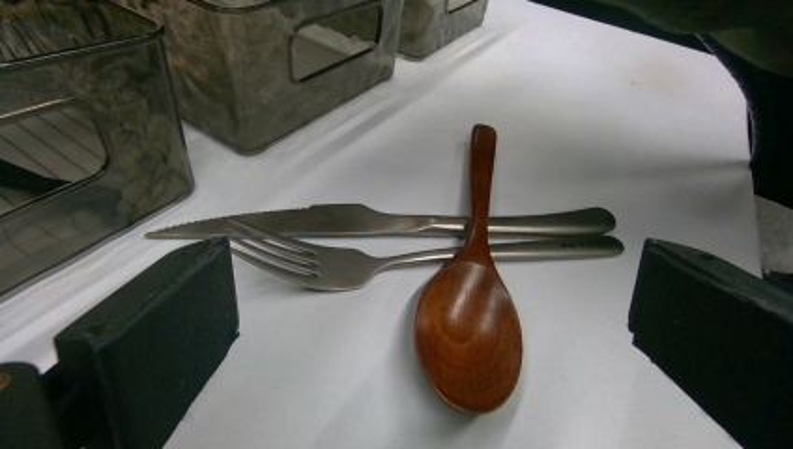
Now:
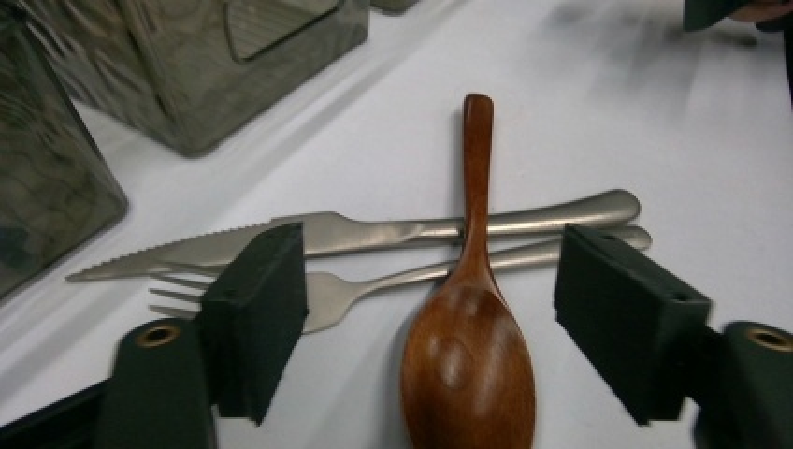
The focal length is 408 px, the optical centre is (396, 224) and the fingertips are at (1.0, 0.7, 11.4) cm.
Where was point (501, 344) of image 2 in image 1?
[496, 311]
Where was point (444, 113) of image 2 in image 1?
[454, 137]
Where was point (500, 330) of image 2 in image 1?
[496, 301]
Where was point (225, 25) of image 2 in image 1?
[289, 52]
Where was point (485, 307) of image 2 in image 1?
[485, 280]
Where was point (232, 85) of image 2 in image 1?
[286, 100]
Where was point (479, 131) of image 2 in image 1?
[484, 153]
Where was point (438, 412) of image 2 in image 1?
[444, 355]
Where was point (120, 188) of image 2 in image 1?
[191, 172]
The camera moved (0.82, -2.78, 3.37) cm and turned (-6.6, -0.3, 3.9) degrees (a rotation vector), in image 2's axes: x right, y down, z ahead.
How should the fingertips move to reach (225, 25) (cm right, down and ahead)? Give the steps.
Same point in image 1: (289, 52)
Lens distortion: small
Corrected for the turn = (289, 52) rotated by (6.6, 0.3, -3.9) degrees = (272, 2)
Shift in x = 272 − 225 = 47 px
Pixels from centre = 272 − 396 = -124 px
Depth = (focal length × move right − pixels from centre × move ahead) ÷ shift = (408 × 0.82 − (-124) × 3.37) ÷ 47 = (334.56 − (-417.88)) ÷ 47 = 752.44 ÷ 47 = 16.0 cm
Right of the camera = (x − centre x) × depth ÷ focal length = (225 − 396) × 16.0 ÷ 408 = -6.7 cm
Down from the camera = (y − centre y) × depth ÷ focal length = (25 − 224) × 16.0 ÷ 408 = -7.8 cm
Offset = (right, down, depth) − fingertips = (-6.7, -7.8, 16.0) − (1.0, 0.7, 11.4) = (-7.7, -8.5, 4.6) cm
Between the fingers? no
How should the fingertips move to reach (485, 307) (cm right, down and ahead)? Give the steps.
Same point in image 1: (485, 280)
Lens distortion: small
Corrected for the turn = (485, 280) rotated by (6.6, 0.3, -3.9) degrees = (488, 227)
Shift in y = 227 − 307 = -80 px
Pixels from centre = 227 − 224 = 3 px
Depth = (focal length × move down − pixels from centre × move ahead) ÷ shift = (408 × (-2.78) − 3 × 3.37) ÷ (-80) = (-1134.24 − 10.11) ÷ (-80) = -1144.35 ÷ (-80) = 14.3 cm
Right of the camera = (x − centre x) × depth ÷ focal length = (485 − 396) × 14.3 ÷ 408 = 3.1 cm
Down from the camera = (y − centre y) × depth ÷ focal length = (307 − 224) × 14.3 ÷ 408 = 2.9 cm
Offset = (right, down, depth) − fingertips = (3.1, 2.9, 14.3) − (1.0, 0.7, 11.4) = (2.1, 2.2, 2.9) cm
Between the fingers? no
